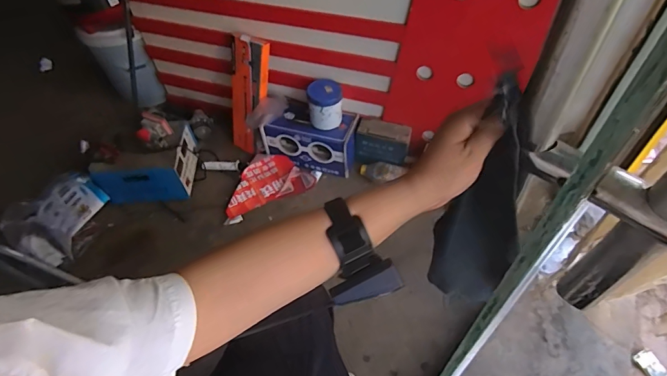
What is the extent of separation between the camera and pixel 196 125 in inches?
64.92

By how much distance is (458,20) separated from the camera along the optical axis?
3.658 feet

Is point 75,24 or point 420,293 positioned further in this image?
point 75,24

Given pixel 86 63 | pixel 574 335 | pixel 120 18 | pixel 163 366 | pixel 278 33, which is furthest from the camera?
pixel 86 63

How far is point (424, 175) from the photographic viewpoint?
386 mm

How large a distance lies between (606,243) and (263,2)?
120.7 cm

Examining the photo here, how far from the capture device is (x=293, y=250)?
0.382m

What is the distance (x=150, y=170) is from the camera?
1.362 meters

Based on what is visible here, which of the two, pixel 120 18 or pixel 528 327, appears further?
pixel 120 18

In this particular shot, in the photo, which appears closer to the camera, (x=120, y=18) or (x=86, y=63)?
(x=120, y=18)

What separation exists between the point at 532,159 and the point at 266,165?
1.244m

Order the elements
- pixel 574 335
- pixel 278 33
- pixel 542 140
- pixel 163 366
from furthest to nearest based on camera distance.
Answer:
1. pixel 278 33
2. pixel 574 335
3. pixel 542 140
4. pixel 163 366

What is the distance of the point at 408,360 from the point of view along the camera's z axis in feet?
3.635

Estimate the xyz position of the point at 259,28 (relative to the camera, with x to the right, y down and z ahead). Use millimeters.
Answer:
(-244, -525, 1339)

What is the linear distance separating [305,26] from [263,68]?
0.670 feet

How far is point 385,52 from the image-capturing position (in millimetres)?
1239

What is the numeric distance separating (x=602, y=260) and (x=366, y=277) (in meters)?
0.229

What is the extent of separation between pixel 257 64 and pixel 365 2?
42.1cm

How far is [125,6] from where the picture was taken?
1439mm

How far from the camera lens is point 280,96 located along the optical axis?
1.510 m

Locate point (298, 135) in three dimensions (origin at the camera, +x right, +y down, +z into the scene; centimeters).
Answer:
(-12.5, -18.5, 144.6)

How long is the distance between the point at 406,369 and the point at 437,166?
2.913 ft

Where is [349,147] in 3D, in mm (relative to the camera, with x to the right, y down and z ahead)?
(56, -142, 1434)
